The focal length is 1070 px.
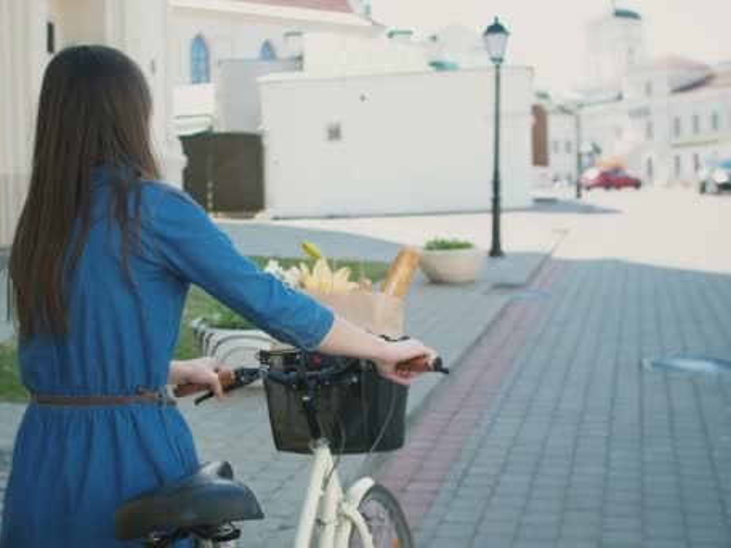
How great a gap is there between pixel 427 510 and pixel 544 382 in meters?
3.52

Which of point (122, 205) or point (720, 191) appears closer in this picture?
point (122, 205)

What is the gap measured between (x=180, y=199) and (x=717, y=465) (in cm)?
492

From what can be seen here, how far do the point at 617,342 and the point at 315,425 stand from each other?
8395mm

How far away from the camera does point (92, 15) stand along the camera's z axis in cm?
1807

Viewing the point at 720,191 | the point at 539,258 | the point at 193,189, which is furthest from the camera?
the point at 720,191

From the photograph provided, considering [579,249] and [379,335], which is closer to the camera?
[379,335]

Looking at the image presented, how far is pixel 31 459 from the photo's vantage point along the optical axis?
214 cm

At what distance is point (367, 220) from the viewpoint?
33408 millimetres

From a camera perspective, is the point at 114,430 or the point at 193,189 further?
the point at 193,189

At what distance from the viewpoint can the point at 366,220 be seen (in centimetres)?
3344

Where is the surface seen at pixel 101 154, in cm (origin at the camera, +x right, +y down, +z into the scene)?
(-54, -24, 215)

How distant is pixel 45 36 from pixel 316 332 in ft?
50.8

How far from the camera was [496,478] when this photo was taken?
6.05 m

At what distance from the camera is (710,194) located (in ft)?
167

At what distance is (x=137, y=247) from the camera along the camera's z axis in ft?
6.83

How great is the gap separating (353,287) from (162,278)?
2.31 ft

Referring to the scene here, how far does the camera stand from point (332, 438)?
2.67 metres

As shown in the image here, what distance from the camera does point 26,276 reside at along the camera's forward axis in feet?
7.05

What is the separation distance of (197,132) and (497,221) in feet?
66.2

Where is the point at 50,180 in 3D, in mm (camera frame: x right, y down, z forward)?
(-639, -190, 2137)

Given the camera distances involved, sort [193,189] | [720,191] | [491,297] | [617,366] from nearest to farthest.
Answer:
1. [617,366]
2. [491,297]
3. [193,189]
4. [720,191]

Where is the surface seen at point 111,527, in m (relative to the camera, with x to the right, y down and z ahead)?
(-0.50, 0.50, 2.10)
